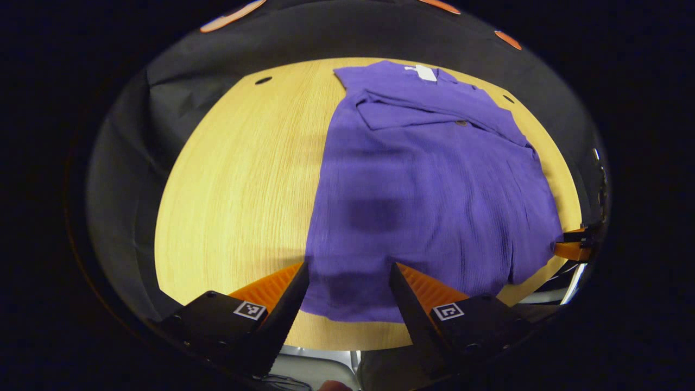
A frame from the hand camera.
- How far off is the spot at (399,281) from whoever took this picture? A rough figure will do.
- ~116 millimeters
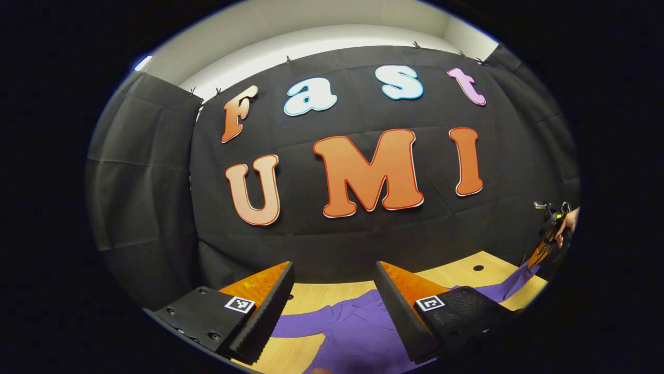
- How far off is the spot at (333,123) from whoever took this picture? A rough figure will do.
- ~654 millimeters
